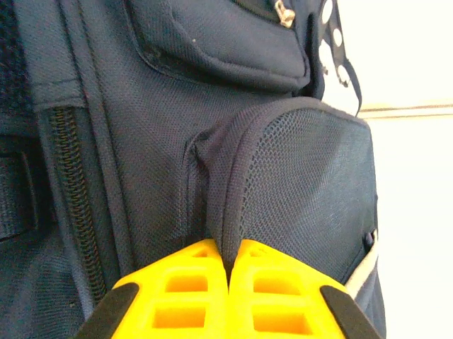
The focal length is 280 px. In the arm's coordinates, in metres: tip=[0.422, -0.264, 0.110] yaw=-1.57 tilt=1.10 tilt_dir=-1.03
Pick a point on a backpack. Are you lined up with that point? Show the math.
Backpack: pixel (167, 125)
Spot straight below the gripper: (195, 247)
Offset right in the picture ≈ -0.002 m
Offset up in the picture ≈ 0.046 m
Picture right, in the arm's axes = (cos(yaw), sin(yaw)) = (cos(-1.57), sin(-1.57)) = (0.001, -1.000)
Picture up, in the arm's axes = (-sin(yaw), cos(yaw)) = (1.000, 0.001)
Move = offset right × picture right + offset up × picture up = -0.002 × (0.001, -1.000) + 0.046 × (1.000, 0.001) = (0.046, 0.002) m
Goal = tip + move = (0.422, -0.264) + (0.046, 0.002) = (0.468, -0.262) m
Distance to move = √(0.046² + 0.002²) = 0.046 m
Lined up (within 0.02 m)? 0.046 ≥ 0.02, so no
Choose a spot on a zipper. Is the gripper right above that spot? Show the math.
Zipper: pixel (64, 125)
Spot straight below the gripper: (195, 247)
Offset right in the picture ≈ -0.035 m
Offset up in the picture ≈ 0.043 m
Picture right, in the arm's axes = (cos(yaw), sin(yaw)) = (cos(-1.57), sin(-1.57)) = (0.001, -1.000)
Picture up, in the arm's axes = (-sin(yaw), cos(yaw)) = (1.000, 0.001)
Move = offset right × picture right + offset up × picture up = -0.035 × (0.001, -1.000) + 0.043 × (1.000, 0.001) = (0.043, 0.035) m
Goal = tip + move = (0.422, -0.264) + (0.043, 0.035) = (0.465, -0.229) m
Distance to move = √(0.043² + 0.035²) = 0.055 m
Lined up (within 0.02 m)? 0.055 ≥ 0.02, so no
